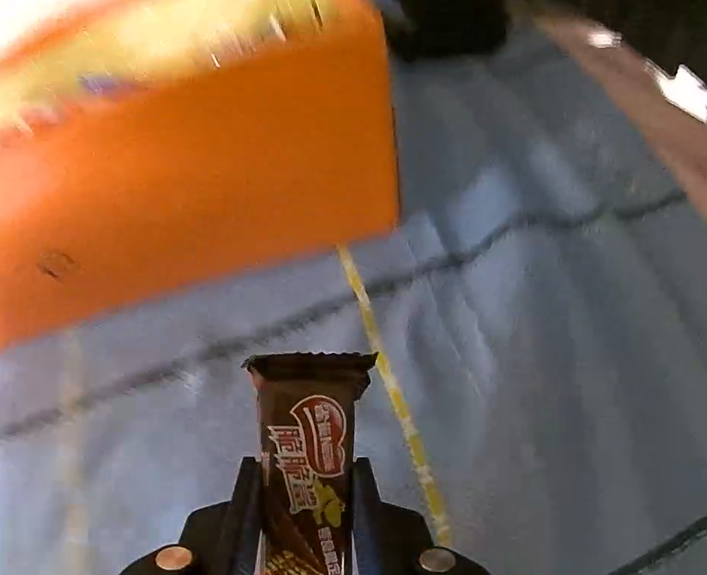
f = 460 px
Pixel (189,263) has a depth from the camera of 22.9 cm.
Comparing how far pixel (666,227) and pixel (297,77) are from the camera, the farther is pixel (666,227).
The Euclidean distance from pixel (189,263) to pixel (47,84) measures 23.0 cm.
